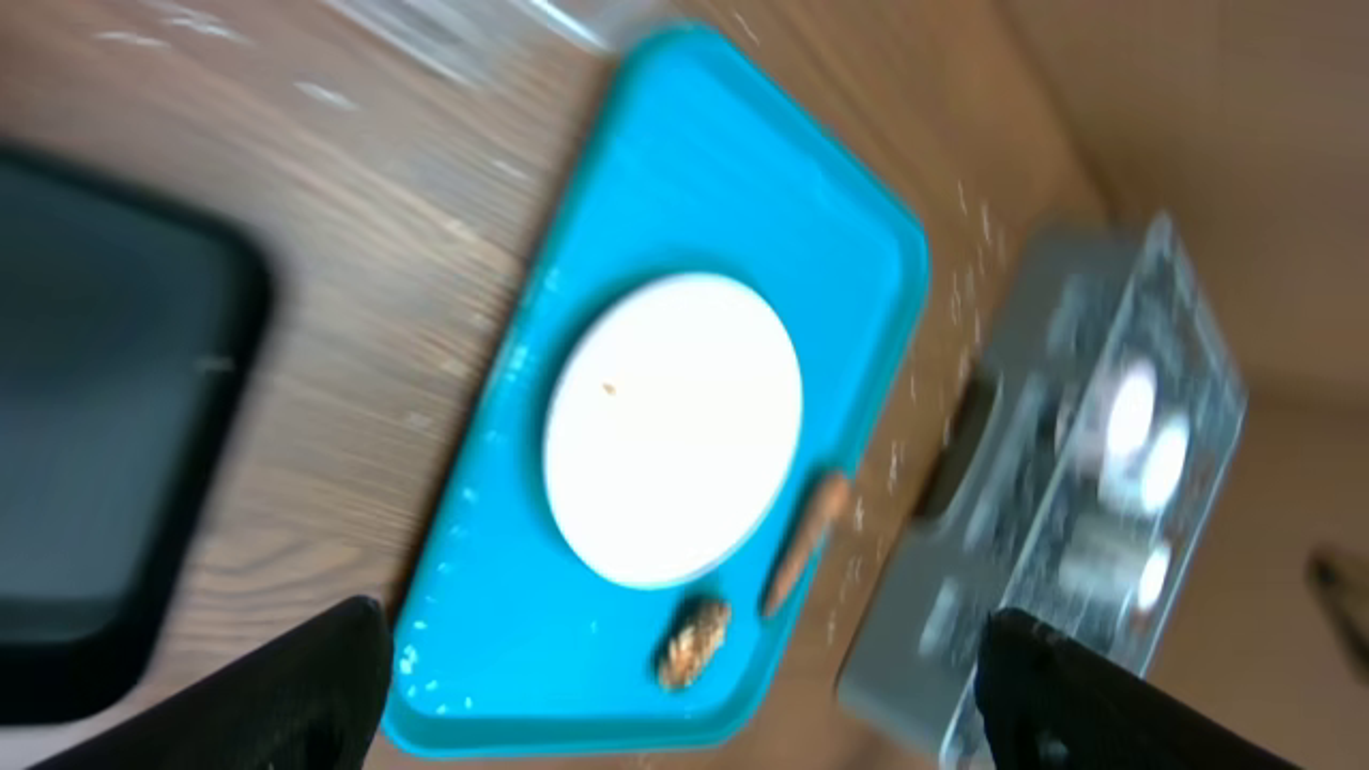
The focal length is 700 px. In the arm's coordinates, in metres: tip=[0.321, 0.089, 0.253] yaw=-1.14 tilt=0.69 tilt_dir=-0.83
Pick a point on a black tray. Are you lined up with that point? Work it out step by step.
Black tray: at (135, 281)
Going straight down, the gripper lands at: (303, 335)
Gap right in the image ≈ -0.053 m
Gap up in the image ≈ 0.026 m
Image right, in the arm's axes = (cos(yaw), sin(yaw)) = (cos(-1.14), sin(-1.14)) = (0.418, -0.909)
Image up, in the arm's axes = (-sin(yaw), cos(yaw)) = (0.909, 0.418)
Move = gap right * image right + gap up * image up = -0.053 * (0.418, -0.909) + 0.026 * (0.909, 0.418) = (0.001, 0.059) m
Target = tip + move = (0.321, 0.089) + (0.001, 0.059) = (0.322, 0.148) m
Distance to move = sqrt(0.001^2 + 0.059^2) = 0.059 m
Lined up (within 0.02 m)? 0.059 >= 0.02, so no
